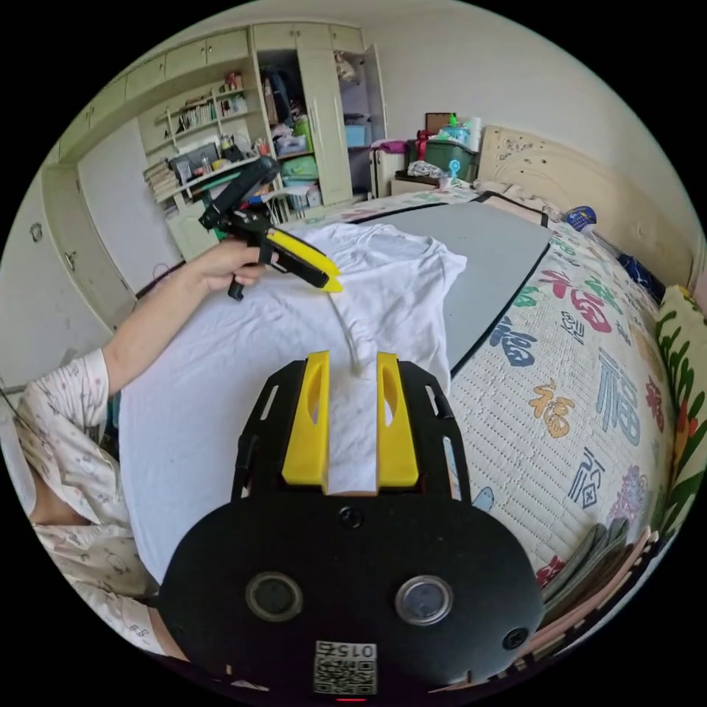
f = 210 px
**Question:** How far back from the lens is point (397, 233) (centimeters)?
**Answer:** 59.6 centimeters

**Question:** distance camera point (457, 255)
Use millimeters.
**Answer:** 461 millimeters

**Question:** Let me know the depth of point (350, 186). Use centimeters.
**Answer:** 277.4 centimeters

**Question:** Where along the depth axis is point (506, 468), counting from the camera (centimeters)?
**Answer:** 20.5 centimeters

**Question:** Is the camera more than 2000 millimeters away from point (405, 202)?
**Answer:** No

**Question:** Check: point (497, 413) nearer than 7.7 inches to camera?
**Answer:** No

